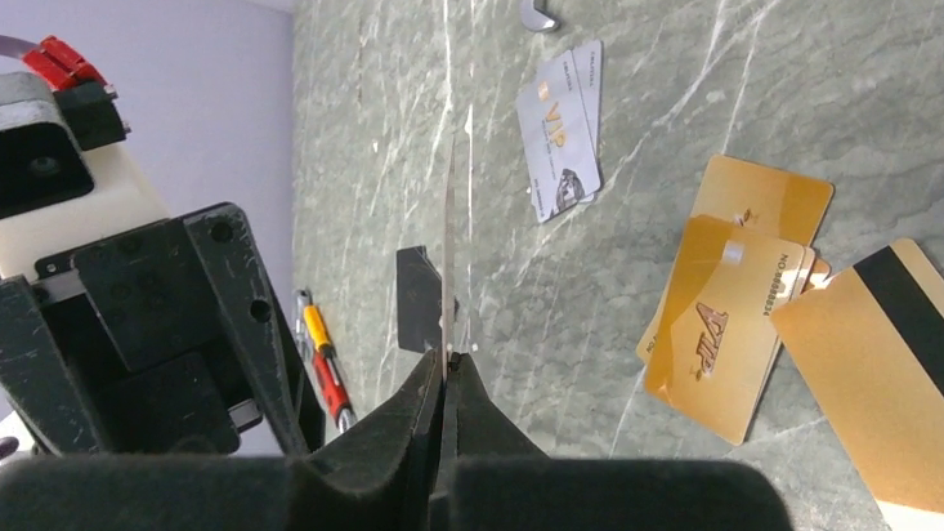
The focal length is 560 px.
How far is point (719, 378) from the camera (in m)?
0.238
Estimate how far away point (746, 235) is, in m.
0.227
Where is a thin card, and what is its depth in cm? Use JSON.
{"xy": [734, 272], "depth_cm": 23.1}
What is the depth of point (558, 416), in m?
0.329
